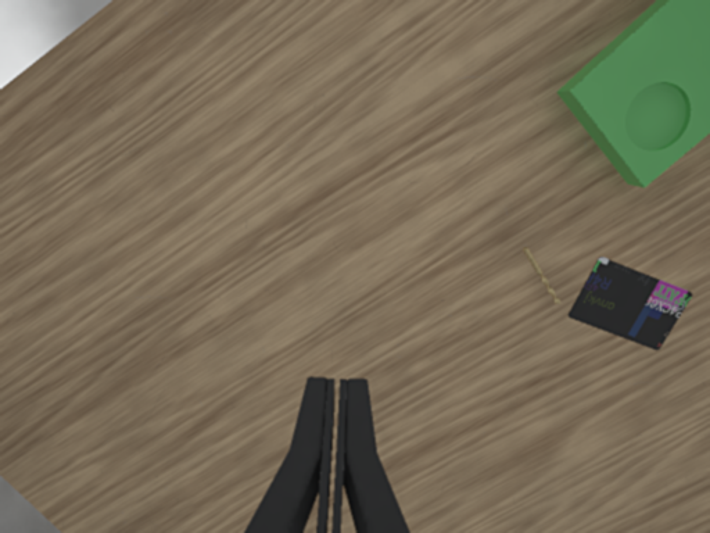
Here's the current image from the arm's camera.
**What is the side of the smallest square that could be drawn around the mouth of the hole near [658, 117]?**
about 4 cm

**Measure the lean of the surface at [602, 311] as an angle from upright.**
about 90°

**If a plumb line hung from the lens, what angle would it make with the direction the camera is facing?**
about 17°

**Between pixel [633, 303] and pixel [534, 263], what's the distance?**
about 9 cm

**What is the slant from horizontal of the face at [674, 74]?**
about 1°

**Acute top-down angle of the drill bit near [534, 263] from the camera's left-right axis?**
about 55°

